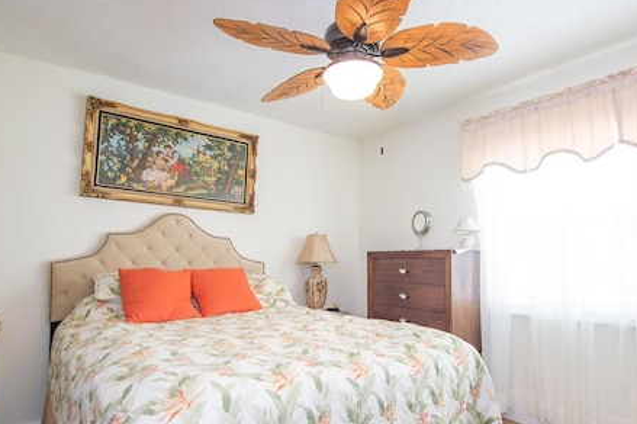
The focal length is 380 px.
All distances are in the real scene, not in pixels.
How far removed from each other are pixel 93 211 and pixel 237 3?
5.77 feet

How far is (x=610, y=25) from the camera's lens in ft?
7.44

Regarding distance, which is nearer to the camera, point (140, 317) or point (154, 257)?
point (140, 317)

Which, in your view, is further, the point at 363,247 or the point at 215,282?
the point at 363,247

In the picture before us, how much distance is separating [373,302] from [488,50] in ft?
7.13

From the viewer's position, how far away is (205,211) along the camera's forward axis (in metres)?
3.21

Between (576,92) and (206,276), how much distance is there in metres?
2.75

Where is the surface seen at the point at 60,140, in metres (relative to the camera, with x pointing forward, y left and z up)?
(2.64, 1.82, 0.49)

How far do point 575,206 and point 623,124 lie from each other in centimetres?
53

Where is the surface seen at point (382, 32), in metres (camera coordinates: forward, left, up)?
(1.62, -0.26, 0.72)

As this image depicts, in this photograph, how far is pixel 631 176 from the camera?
2.32 meters

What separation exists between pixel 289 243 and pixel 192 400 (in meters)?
2.72

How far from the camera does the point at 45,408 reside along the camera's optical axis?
214 cm

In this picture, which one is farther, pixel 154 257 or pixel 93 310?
pixel 154 257

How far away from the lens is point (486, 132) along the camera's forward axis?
3.02 meters

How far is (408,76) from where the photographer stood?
2.84m

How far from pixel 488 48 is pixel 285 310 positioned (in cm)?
195

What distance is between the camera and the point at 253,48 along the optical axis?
247 centimetres

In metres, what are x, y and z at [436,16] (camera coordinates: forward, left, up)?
(2.15, -0.62, 1.03)

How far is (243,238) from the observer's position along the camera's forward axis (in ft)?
11.1

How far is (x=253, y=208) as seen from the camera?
344cm

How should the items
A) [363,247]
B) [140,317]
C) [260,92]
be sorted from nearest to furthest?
[140,317], [260,92], [363,247]

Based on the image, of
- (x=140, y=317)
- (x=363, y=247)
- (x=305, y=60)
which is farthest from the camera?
(x=363, y=247)
